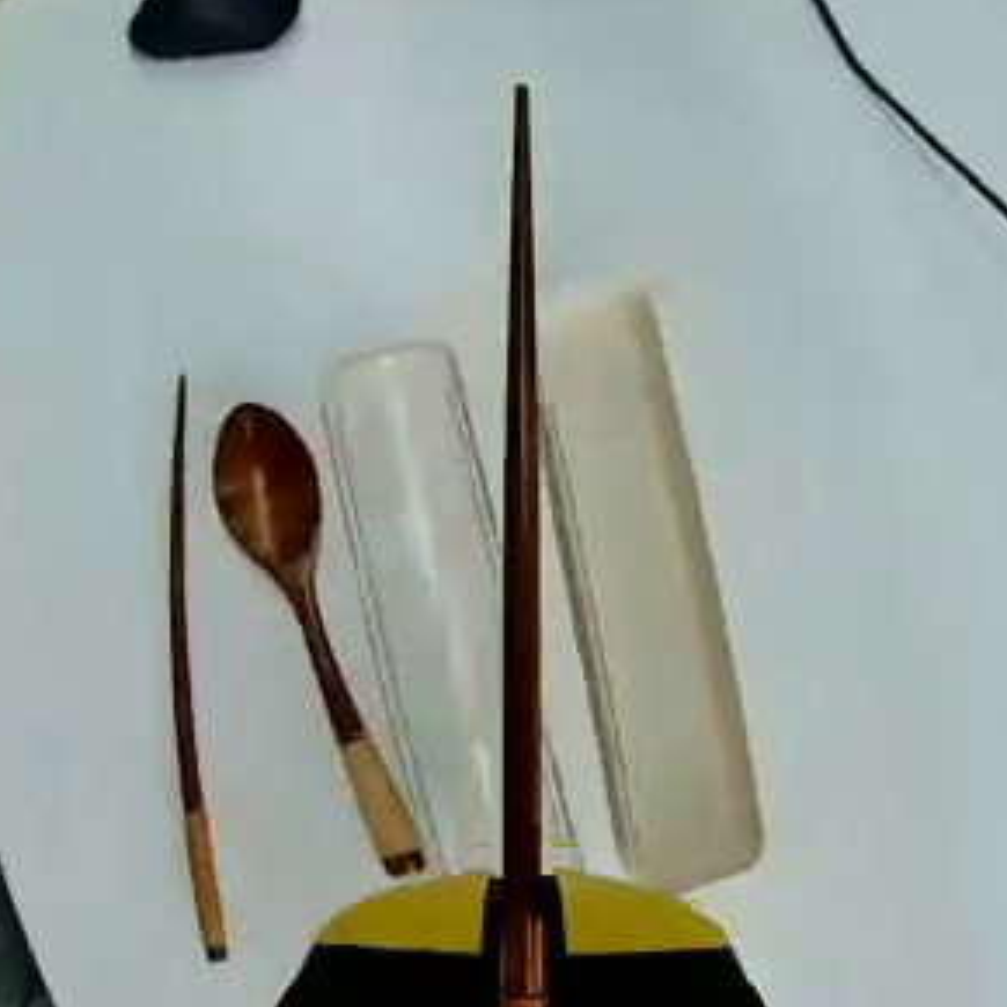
1. The beige case lid width?
A. 10.9 cm
B. 20.6 cm
C. 5.8 cm
C.
2. Determine the distance from the wooden spoon at [303, 605] to the black mouse at [213, 8].
A. 17.5 cm
B. 32.7 cm
C. 9.4 cm
D. 61.1 cm
B.
